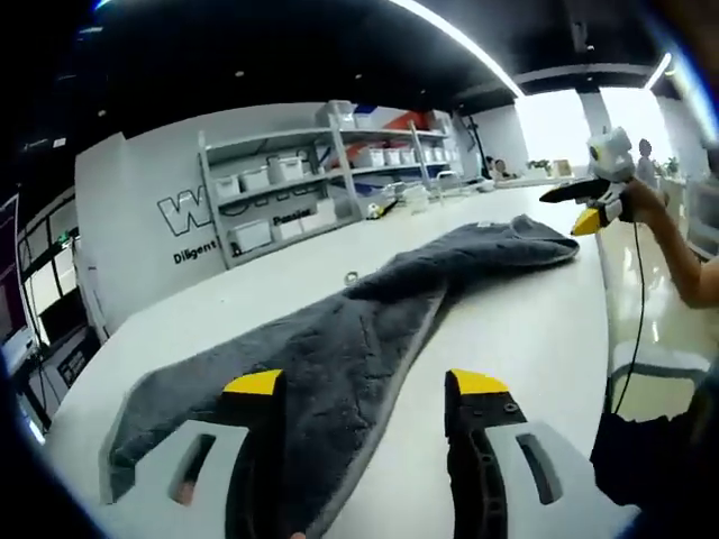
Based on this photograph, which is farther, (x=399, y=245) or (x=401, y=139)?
(x=401, y=139)

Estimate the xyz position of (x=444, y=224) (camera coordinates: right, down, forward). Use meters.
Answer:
(0.233, -0.128, 0.653)

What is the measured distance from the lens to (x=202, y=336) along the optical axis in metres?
0.300

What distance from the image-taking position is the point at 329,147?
120.52 inches

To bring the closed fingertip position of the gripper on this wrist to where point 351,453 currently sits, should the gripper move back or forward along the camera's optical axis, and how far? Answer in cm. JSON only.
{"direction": "back", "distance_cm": 2.7}

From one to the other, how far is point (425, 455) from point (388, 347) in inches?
3.57

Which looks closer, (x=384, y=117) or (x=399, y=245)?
(x=399, y=245)

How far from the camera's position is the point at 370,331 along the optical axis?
18.2 cm

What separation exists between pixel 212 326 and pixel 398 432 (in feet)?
1.154

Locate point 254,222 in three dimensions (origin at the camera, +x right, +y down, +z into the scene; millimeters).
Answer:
(-1107, -460, 2208)

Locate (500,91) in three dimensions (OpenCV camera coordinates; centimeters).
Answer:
(311.0, -401.8, 359.9)

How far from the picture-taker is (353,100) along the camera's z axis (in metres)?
3.207

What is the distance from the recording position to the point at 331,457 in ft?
0.314

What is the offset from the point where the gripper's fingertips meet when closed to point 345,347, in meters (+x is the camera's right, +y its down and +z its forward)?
(-0.011, 0.009, 0.046)

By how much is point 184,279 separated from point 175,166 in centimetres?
128.6

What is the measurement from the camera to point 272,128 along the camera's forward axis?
8.346 ft

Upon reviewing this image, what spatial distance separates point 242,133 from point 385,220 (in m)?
2.474

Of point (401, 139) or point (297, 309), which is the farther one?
point (401, 139)

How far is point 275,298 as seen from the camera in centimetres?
39.3

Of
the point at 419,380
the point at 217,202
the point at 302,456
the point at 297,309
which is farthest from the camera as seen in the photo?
the point at 217,202

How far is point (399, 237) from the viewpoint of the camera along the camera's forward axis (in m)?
0.624

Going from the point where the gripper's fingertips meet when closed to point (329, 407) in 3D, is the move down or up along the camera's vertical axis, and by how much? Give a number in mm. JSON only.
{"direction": "down", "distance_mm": 36}

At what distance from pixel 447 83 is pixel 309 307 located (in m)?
4.794

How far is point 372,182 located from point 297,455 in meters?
3.841

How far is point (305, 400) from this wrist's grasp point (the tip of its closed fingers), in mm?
54

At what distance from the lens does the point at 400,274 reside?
22.5cm

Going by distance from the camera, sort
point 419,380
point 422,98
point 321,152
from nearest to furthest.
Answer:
point 419,380 < point 321,152 < point 422,98
